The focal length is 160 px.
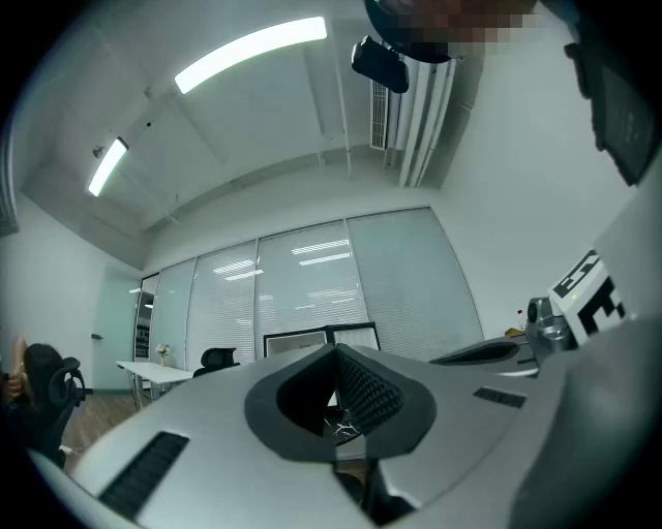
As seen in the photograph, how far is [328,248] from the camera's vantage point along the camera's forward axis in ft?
5.30

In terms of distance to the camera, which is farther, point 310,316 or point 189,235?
point 189,235

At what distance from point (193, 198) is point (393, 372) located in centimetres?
350.0

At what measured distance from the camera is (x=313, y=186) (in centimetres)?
200.2

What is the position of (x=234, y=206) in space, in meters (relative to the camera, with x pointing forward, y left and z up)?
(2.125, 1.563, 0.938)

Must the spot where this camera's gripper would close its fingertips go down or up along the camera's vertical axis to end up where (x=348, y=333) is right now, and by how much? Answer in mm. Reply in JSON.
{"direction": "down", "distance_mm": 356}

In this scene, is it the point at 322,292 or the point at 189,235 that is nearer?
the point at 322,292

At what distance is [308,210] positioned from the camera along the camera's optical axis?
6.046 ft

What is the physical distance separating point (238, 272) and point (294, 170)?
1754 mm

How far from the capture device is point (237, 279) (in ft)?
5.35

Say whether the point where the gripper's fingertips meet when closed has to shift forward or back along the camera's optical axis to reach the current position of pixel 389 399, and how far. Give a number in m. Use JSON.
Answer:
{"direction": "back", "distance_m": 0.054}

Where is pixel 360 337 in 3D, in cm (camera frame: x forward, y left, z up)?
(93.4, -17.0, -45.9)

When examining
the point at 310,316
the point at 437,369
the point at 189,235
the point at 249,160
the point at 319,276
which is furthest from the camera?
the point at 189,235

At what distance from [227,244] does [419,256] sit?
7.625 ft

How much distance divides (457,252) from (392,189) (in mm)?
1086

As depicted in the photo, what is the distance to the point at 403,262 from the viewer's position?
1444 millimetres

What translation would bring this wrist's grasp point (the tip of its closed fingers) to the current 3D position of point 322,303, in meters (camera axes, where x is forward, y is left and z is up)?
(1.291, 0.113, -0.293)

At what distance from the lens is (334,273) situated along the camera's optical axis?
1.50 metres

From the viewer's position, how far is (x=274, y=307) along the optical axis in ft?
4.74

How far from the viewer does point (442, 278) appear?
4.361 feet

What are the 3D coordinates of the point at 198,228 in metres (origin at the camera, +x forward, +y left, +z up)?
(2.098, 2.276, 0.619)

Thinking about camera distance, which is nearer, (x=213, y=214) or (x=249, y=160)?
(x=249, y=160)

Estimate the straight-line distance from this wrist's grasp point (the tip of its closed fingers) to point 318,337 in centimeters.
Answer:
87.7

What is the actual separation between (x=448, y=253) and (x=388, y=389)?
179.9 cm

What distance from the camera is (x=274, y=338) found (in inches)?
34.34

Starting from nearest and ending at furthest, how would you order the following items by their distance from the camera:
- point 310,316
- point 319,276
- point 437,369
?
point 437,369, point 310,316, point 319,276

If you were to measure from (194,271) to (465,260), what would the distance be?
3.39m
